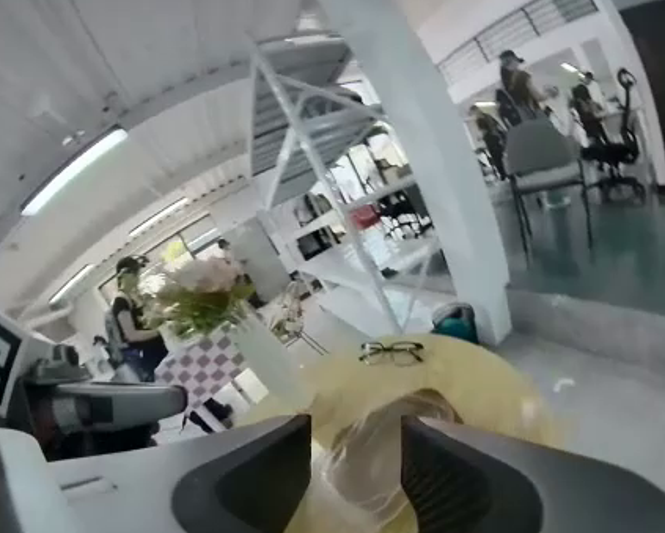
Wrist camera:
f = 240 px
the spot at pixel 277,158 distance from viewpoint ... 2495mm
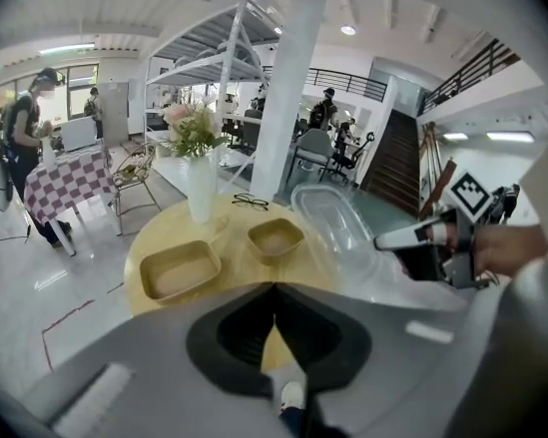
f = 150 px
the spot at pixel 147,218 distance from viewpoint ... 1285mm
